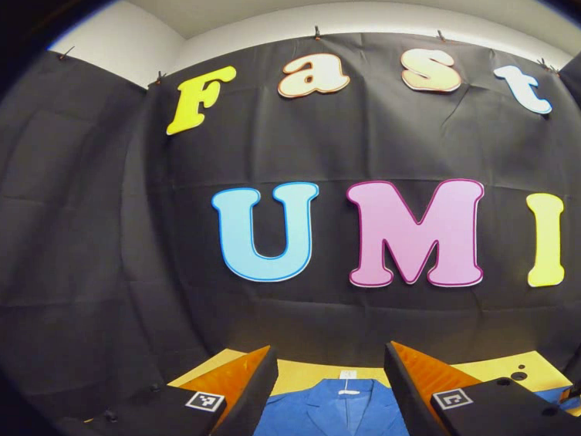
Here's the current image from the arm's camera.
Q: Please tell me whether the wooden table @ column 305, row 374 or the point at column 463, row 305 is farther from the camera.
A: wooden table @ column 305, row 374
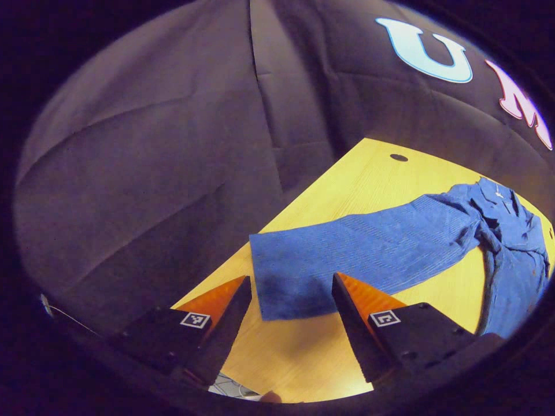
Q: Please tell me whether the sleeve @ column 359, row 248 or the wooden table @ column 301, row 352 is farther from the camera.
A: sleeve
